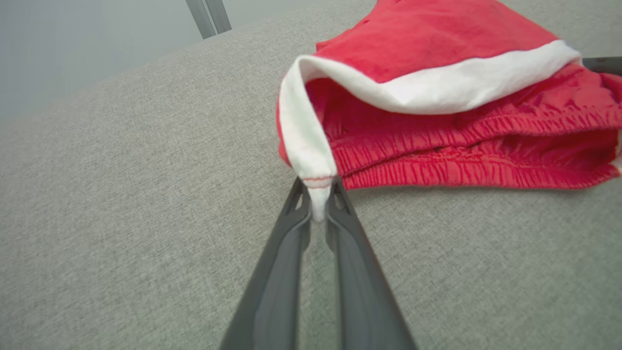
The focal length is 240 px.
From the lens, the garment at column 437, row 44 is about 128 millimetres away.
The range from the camera to the surface at column 429, row 257 is 116 millimetres.
The z-distance from the camera to the surface at column 264, row 136 is 170 millimetres.
Of the surface at column 311, row 152 and the surface at column 518, row 90, the one nearer the lens is the surface at column 311, row 152.
The surface at column 66, row 301 sits 117 millimetres from the camera.
From where the picture was taken, the surface at column 378, row 127 is about 132 millimetres away.
